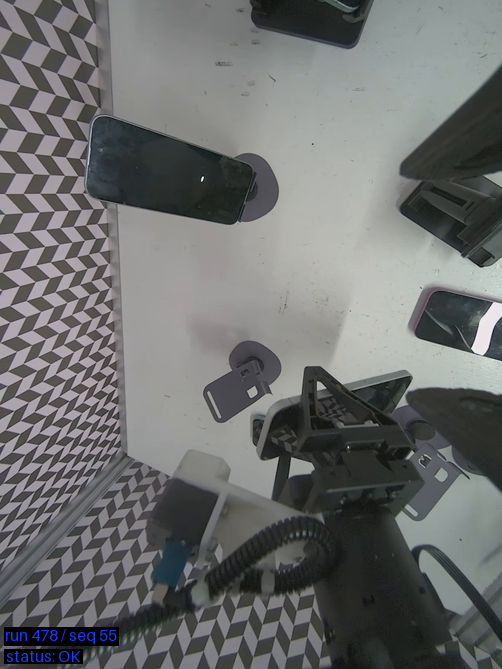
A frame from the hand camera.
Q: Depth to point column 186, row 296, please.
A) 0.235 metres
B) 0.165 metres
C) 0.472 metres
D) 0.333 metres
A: C
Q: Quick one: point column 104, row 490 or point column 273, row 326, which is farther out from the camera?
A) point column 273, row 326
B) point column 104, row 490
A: B
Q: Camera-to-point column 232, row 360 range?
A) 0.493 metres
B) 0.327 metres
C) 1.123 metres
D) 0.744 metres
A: A
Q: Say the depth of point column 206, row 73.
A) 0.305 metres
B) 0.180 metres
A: A
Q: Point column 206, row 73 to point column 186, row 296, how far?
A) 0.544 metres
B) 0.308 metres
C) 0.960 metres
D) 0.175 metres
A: B
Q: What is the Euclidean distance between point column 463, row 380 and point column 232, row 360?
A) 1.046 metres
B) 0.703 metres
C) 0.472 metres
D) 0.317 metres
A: D
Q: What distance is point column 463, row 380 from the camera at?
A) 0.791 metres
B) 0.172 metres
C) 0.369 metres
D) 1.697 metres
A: C
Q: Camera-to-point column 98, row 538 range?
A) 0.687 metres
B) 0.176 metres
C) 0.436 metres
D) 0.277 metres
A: A
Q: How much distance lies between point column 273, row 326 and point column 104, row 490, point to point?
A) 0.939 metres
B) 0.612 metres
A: B
